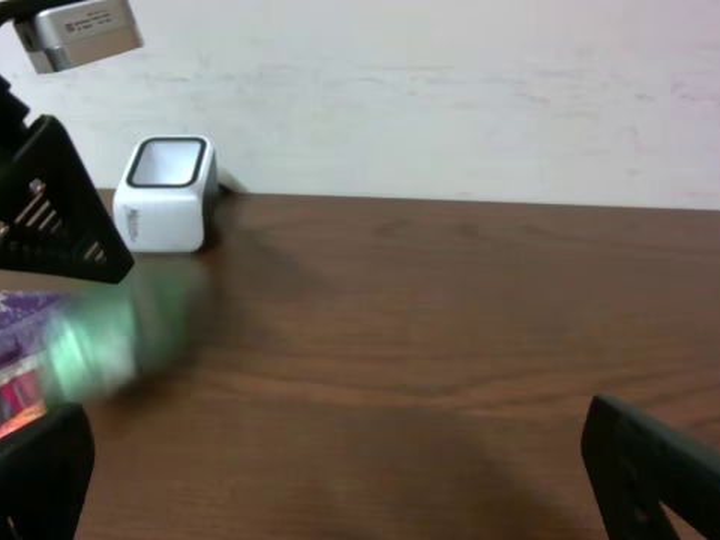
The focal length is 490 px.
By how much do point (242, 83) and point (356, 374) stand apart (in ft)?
1.209

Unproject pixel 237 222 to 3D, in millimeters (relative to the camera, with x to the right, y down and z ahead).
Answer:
(-136, -52, 533)

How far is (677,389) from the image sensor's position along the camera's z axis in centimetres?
33.3

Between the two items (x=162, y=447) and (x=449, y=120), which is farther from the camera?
(x=449, y=120)

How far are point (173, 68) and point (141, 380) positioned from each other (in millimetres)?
371

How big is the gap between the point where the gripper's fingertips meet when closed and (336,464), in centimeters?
19.5

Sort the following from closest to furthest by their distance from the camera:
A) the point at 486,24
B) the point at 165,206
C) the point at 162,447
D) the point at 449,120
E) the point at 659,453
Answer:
the point at 659,453 < the point at 162,447 < the point at 165,206 < the point at 486,24 < the point at 449,120

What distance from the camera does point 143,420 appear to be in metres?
0.295

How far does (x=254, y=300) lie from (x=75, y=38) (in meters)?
0.249

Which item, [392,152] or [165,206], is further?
[392,152]

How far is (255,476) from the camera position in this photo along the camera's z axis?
0.873ft

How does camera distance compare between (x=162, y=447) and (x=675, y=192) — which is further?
(x=675, y=192)

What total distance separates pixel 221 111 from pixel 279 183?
0.107 meters

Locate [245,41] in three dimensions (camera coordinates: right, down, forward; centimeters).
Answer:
(-12.4, -24.7, 51.5)

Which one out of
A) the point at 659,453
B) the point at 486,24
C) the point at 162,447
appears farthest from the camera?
the point at 486,24

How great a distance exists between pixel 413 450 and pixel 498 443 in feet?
0.167

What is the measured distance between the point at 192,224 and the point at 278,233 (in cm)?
9.4

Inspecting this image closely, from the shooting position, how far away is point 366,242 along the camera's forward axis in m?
0.501

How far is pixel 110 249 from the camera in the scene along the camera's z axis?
0.698 ft

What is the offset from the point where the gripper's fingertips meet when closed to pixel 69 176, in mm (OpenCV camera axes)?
(-111, -72, 94)

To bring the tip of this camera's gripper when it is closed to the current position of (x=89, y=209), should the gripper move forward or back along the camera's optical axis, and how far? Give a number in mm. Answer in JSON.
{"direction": "forward", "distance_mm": 105}

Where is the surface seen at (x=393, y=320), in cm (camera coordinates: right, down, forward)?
(2.6, 4.0, 39.2)

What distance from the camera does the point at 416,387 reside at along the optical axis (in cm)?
32.8

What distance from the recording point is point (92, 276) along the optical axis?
0.212 meters

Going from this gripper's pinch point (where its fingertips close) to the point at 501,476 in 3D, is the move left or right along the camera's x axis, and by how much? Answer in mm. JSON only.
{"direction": "right", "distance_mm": 83}

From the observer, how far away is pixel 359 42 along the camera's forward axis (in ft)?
1.680

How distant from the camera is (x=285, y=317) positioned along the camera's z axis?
39.0cm
